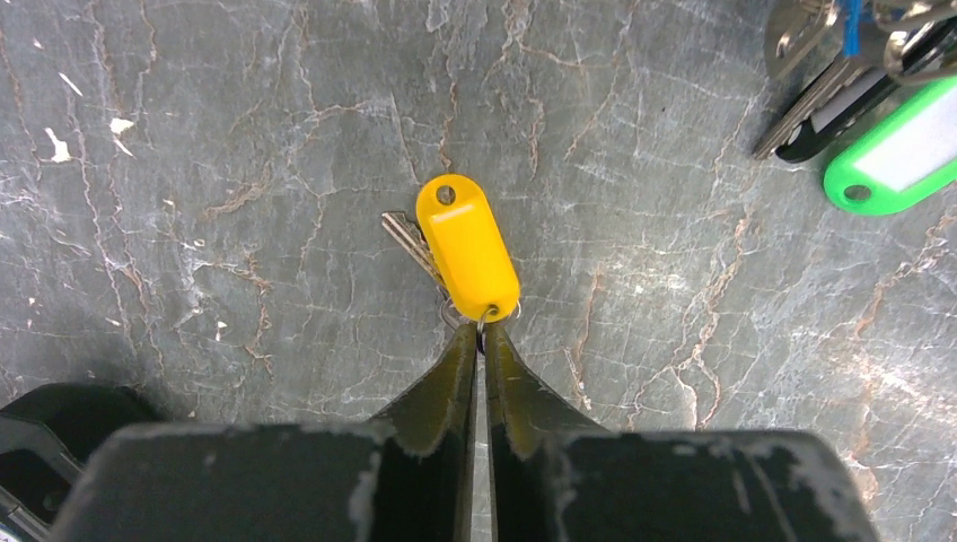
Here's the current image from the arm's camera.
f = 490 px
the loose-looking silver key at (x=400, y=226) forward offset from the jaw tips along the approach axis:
1.1 in
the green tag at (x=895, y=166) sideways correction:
right by 4.1 in
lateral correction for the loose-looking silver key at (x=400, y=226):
left by 1.0 in
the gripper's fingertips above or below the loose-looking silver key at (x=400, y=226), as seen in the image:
below
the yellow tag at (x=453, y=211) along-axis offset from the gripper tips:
0.7 in
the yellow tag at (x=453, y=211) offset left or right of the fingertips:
left by 0.3 in
